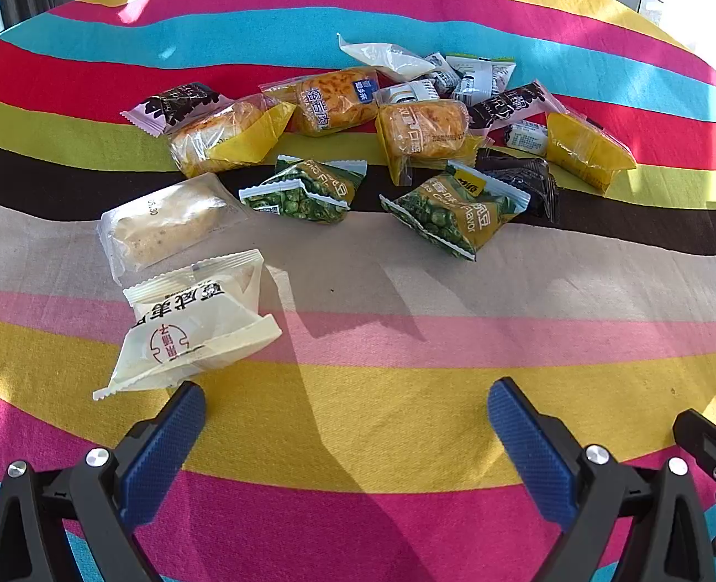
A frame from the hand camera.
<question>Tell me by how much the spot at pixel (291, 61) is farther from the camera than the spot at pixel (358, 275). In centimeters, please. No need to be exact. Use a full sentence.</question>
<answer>The difference in camera distance, the spot at pixel (291, 61) minus the spot at pixel (358, 275), is 8 cm.</answer>
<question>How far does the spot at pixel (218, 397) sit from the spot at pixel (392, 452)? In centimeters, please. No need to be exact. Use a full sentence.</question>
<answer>Between the spot at pixel (392, 452) and the spot at pixel (218, 397), the distance is 6 cm.</answer>
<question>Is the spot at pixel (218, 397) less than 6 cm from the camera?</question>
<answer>No</answer>
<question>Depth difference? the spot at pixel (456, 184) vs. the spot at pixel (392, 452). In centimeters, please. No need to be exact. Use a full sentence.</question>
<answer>Along the optical axis, the spot at pixel (456, 184) is offset behind the spot at pixel (392, 452) by 6 cm.</answer>
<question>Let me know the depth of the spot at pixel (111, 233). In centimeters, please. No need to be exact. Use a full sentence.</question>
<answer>The distance from the camera to the spot at pixel (111, 233) is 13 cm.</answer>
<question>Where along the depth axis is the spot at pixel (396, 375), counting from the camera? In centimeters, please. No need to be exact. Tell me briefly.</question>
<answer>The depth of the spot at pixel (396, 375) is 12 cm.</answer>
